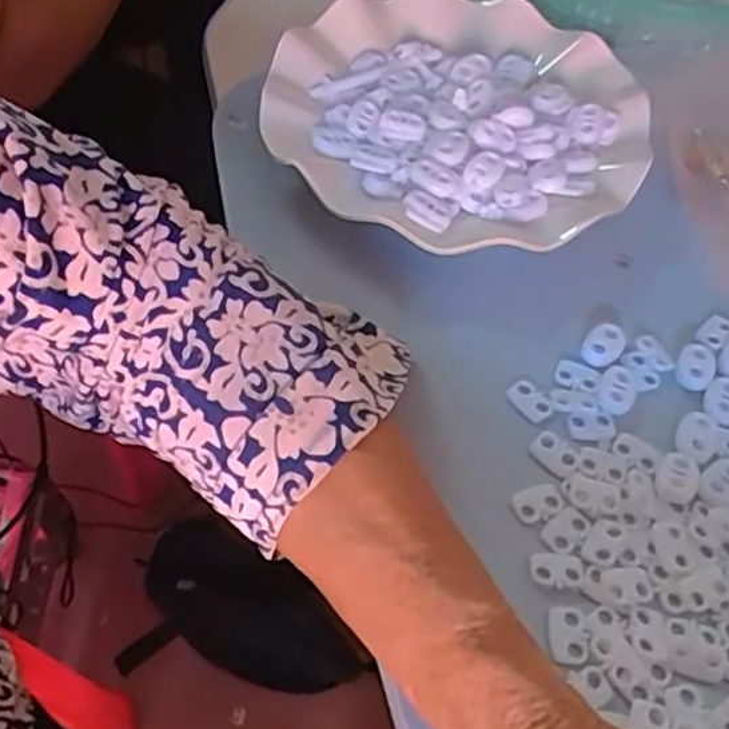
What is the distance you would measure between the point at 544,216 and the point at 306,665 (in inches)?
28.23

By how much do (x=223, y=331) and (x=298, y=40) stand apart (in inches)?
8.41

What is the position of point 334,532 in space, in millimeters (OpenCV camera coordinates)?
(-9, 50, 240)

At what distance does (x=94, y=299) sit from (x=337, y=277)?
0.120 m

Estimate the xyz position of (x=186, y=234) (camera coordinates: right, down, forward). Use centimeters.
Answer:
(-6.2, -4.5, 27.7)

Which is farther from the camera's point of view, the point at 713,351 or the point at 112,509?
the point at 112,509

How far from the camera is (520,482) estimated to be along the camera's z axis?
0.988 ft

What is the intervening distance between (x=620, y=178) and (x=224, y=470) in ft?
0.767

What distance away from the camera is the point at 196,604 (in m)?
0.979

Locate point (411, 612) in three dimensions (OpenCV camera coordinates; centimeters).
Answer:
(1.3, 7.0, 22.9)

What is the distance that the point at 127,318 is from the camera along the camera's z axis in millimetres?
268

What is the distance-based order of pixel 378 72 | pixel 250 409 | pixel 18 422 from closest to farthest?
1. pixel 250 409
2. pixel 378 72
3. pixel 18 422

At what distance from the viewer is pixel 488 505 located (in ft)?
0.972

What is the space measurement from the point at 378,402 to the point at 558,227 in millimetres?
135

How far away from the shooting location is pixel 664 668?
0.264 m

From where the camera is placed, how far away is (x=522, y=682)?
0.210 m

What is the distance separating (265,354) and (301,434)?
1.20 inches

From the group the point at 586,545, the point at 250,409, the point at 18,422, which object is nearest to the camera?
the point at 250,409

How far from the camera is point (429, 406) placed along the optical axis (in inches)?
12.64

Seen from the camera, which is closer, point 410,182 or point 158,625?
point 410,182

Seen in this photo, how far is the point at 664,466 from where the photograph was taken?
0.306 meters

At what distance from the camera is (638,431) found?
31.6 centimetres

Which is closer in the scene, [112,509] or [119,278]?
[119,278]
